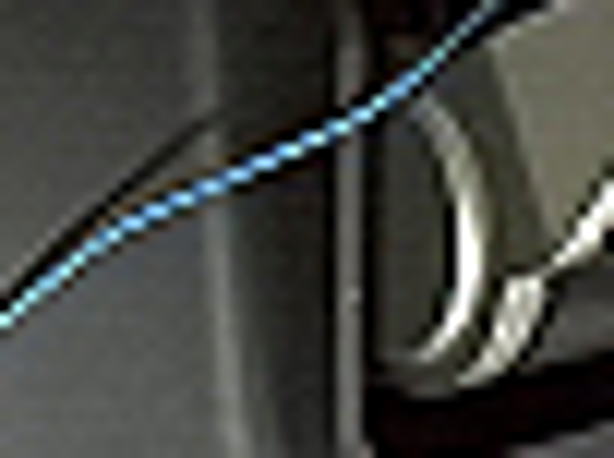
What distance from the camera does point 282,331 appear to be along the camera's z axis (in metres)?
0.397

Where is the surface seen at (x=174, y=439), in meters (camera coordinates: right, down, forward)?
(-0.048, 0.074, 0.394)

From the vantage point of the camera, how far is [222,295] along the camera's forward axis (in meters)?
0.394

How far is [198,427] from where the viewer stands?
39.7 centimetres

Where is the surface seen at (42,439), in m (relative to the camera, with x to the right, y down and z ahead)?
(-0.090, 0.070, 0.372)

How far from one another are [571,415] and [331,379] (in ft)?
0.440

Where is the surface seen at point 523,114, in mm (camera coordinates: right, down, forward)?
(66, -36, 340)

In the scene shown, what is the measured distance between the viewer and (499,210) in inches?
13.71

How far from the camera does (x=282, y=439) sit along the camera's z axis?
1.345 feet

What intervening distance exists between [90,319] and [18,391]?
33mm

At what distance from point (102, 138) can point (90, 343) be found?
7.0 cm

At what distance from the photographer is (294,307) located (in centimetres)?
39.4

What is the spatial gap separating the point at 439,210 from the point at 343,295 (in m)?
0.050

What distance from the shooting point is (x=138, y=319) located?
0.383 m

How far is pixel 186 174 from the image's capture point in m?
0.385

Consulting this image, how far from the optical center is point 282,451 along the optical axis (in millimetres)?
411
